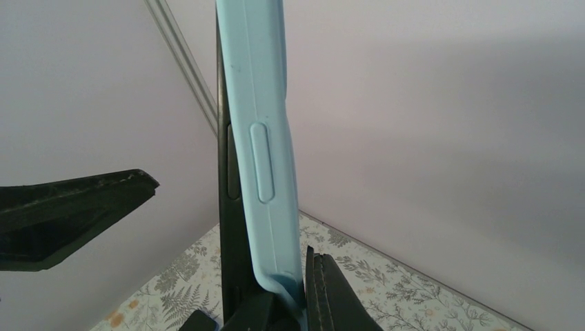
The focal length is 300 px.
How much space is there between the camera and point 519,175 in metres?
0.278

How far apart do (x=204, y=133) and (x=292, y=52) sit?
15.82 inches

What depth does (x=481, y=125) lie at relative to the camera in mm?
275

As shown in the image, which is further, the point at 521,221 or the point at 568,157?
the point at 521,221

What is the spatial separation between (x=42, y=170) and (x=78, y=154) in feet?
0.205

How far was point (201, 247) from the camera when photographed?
27.89 inches

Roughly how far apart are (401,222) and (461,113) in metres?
0.224

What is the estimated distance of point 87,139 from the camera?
1.880 ft

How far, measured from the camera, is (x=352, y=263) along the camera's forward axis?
0.557 metres

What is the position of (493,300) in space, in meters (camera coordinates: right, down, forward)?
(0.284, 0.188, 0.417)

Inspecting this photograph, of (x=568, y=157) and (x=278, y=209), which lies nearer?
(x=278, y=209)

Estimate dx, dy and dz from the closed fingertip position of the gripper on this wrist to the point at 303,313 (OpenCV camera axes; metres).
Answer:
(0.000, 0.003, -0.021)

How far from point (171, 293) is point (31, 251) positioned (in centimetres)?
57.8

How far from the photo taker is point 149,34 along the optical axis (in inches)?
23.43

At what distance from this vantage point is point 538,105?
0.233 metres

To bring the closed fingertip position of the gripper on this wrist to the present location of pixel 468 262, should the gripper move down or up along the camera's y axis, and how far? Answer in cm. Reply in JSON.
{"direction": "down", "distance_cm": 9.6}

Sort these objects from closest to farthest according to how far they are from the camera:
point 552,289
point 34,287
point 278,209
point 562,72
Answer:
point 278,209 < point 562,72 < point 552,289 < point 34,287

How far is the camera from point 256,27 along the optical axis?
0.057 metres

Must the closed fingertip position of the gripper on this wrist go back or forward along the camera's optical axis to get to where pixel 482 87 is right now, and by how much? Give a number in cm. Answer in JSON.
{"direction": "forward", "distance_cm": 15.9}

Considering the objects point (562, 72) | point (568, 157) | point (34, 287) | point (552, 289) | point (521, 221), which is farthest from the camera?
point (34, 287)

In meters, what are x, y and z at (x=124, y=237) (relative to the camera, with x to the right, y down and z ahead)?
(-0.380, 0.156, 0.661)

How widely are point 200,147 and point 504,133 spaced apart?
0.632 meters

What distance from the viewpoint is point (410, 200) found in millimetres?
412

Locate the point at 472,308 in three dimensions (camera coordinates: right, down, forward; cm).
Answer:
(26.4, 20.8, 43.4)

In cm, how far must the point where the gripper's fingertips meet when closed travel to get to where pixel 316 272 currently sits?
1.8

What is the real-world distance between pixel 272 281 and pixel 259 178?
26 mm

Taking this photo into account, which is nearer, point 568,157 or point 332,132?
point 568,157
